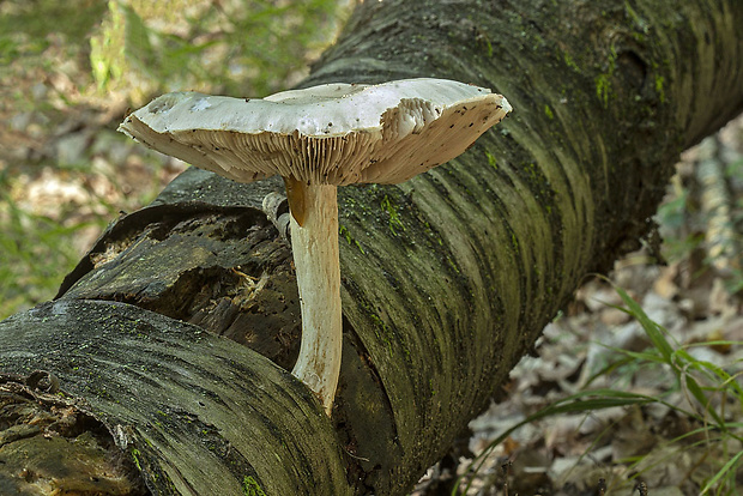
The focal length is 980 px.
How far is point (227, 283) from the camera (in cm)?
28.4
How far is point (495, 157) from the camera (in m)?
0.350
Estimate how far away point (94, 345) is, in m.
0.255
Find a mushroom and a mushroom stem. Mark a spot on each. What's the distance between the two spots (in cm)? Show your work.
Mushroom: at (320, 164), depth ≈ 25.5 cm
Mushroom stem: at (318, 290), depth ≈ 26.8 cm
Offset in the image plane ≈ 3.3 cm
Depth offset = 26.8 - 25.5 = 1.3 cm
Total distance = √(offset in the image plane² + depth offset²) = √(3.3² + 1.3²) = 3.5 cm
